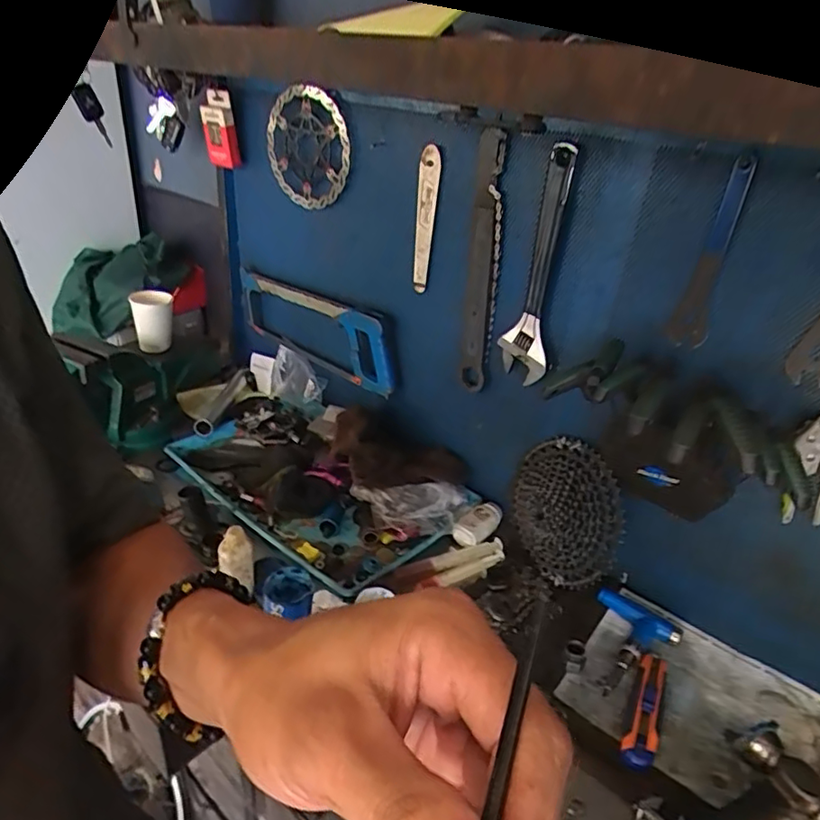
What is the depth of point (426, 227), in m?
0.806
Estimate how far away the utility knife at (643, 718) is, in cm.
64.4
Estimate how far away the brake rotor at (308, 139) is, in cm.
89.4
